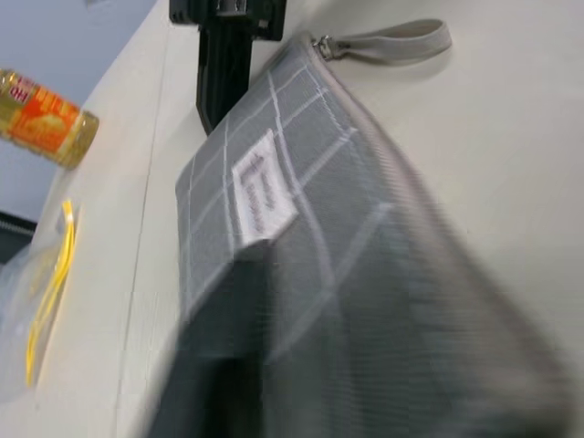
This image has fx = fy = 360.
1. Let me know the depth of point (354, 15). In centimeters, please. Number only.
19
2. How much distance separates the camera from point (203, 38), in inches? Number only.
8
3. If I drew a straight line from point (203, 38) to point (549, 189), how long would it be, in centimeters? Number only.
18
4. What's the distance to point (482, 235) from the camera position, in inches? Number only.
4
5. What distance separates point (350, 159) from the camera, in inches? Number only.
4
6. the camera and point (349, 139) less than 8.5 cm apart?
no
